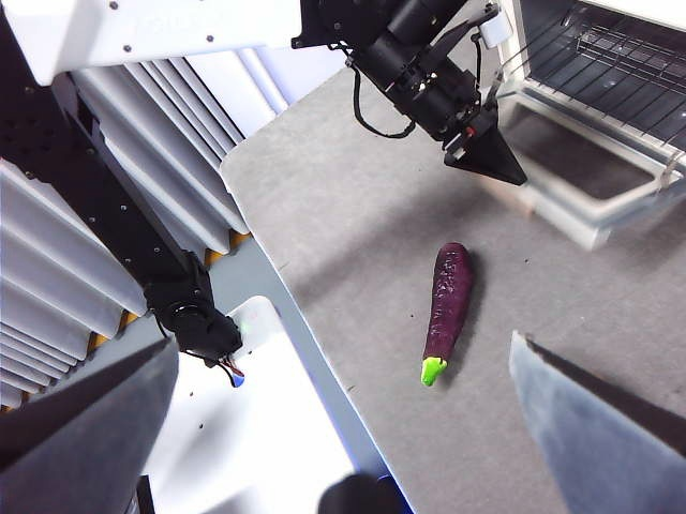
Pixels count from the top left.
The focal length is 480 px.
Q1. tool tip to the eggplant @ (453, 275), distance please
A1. 416 millimeters

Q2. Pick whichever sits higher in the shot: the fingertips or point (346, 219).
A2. point (346, 219)

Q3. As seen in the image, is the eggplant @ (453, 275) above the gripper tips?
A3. yes

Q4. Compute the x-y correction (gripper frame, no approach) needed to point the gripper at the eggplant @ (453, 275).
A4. right 114 millimeters, then down 142 millimeters

